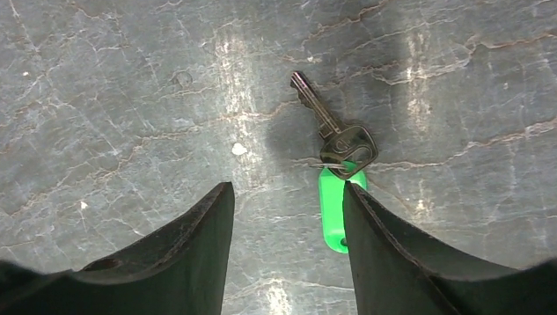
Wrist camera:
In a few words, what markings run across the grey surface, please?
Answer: Pale, crack-like veins.
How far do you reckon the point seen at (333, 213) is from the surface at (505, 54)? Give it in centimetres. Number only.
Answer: 10.0
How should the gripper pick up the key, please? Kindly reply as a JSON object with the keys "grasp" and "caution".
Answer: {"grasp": "Close the fingers gently across the wide head of the key", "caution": "Lift slowly, as a tag seems to be attached and may swing"}
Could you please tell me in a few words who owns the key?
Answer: Can't tell from the photo.
